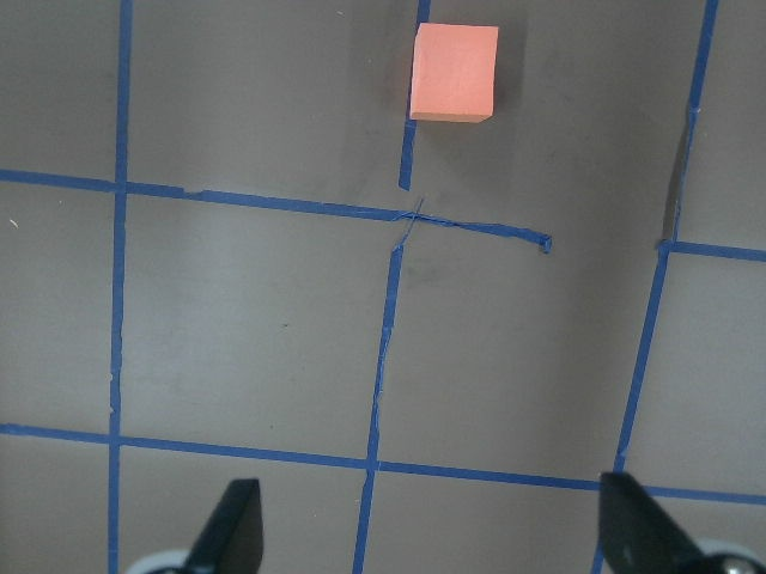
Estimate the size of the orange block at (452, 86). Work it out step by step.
Actual size: about 6.7 cm
Endpoints: (450, 120), (456, 26)
Apparent size = sqrt((456 - 450)^2 + (120 - 26)^2) = 94 px
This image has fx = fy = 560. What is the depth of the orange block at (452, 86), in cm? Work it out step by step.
Depth = focal length * actual size / apparent size = 560 * 6.7 / 94 = 39.9 cm
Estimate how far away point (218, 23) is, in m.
0.457
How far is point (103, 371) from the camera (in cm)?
51.1
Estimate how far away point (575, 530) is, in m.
0.545
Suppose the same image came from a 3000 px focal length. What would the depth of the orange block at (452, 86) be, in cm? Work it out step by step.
Depth = focal length * actual size / apparent size = 3000 * 6.7 / 94 = 213.8 cm
